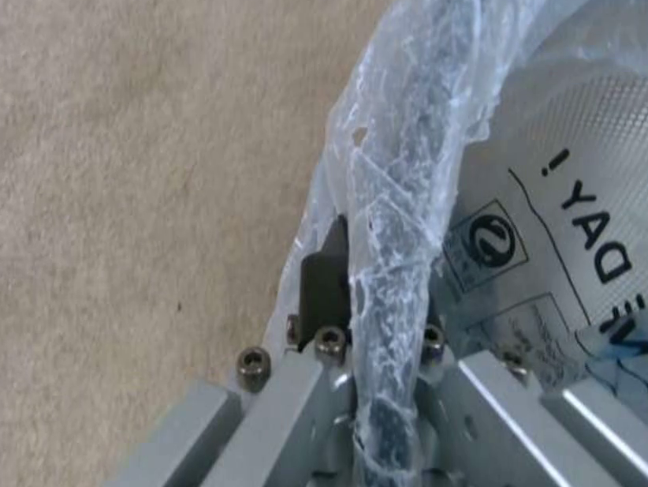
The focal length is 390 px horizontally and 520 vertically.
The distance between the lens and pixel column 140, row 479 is 6.8 cm.
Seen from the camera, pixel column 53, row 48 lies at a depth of 37.5 cm.
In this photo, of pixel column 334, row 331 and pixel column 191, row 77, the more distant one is pixel column 191, row 77.
